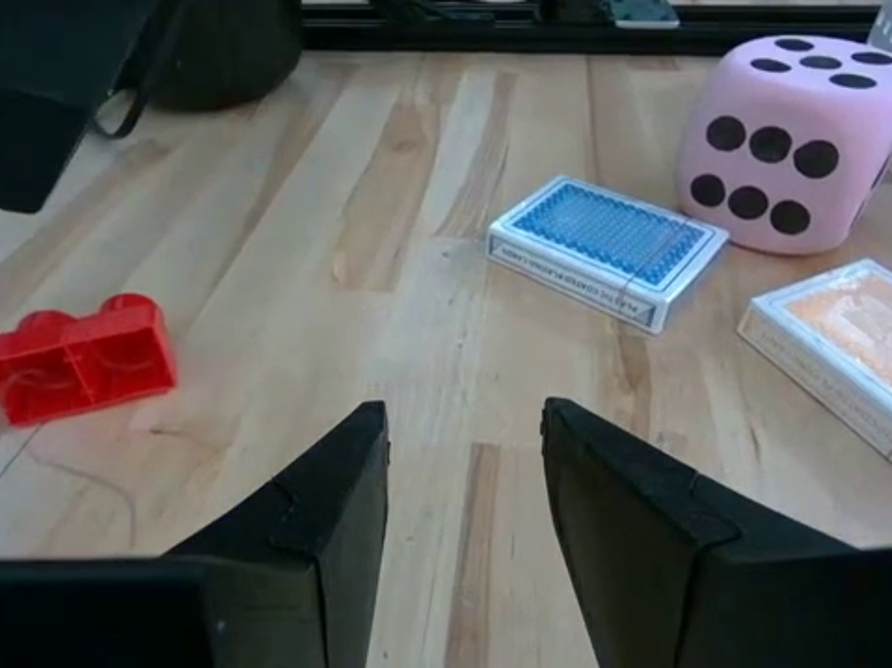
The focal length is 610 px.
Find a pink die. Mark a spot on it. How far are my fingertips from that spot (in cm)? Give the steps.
Where the fingertips would meet: pixel (476, 435), depth ≈ 10.9 cm
Pink die: pixel (812, 99), depth ≈ 24.6 cm
Ahead = object depth − fingertip depth = 24.6 − 10.9 = 13.7 cm
Right of the fingertips ≈ 15.1 cm
Down from the fingertips ≈ -11.3 cm
Distance = √(ahead² + right² + down²) = √(13.7² + 15.1² + (-11.3)²) = 23.3 cm
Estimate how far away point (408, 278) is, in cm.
29.1
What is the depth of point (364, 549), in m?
0.08
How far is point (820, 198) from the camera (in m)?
0.26
